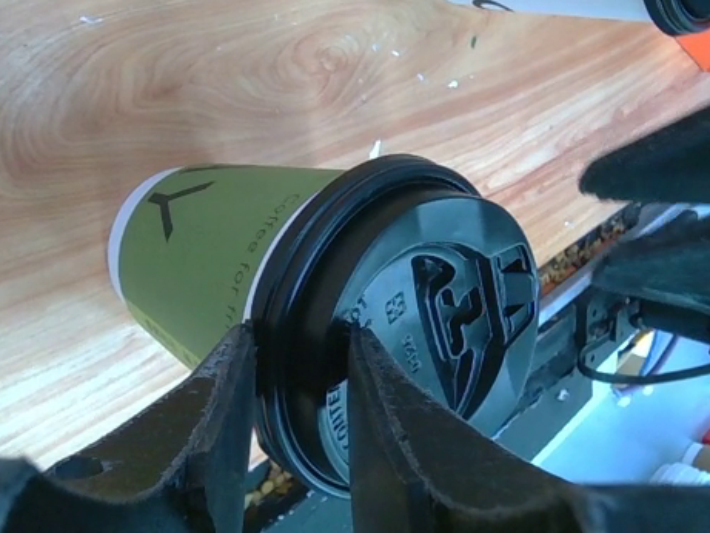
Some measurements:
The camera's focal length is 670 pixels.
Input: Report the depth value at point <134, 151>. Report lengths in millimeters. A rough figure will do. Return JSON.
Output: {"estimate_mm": 223}
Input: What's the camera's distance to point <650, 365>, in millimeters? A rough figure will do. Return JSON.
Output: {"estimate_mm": 635}
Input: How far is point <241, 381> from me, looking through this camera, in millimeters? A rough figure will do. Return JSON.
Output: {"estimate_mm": 108}
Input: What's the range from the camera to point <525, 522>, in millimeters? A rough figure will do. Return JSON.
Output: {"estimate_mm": 39}
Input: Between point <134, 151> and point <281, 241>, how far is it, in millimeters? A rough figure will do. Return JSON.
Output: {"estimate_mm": 103}
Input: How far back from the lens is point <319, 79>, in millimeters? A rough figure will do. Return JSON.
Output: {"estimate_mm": 275}
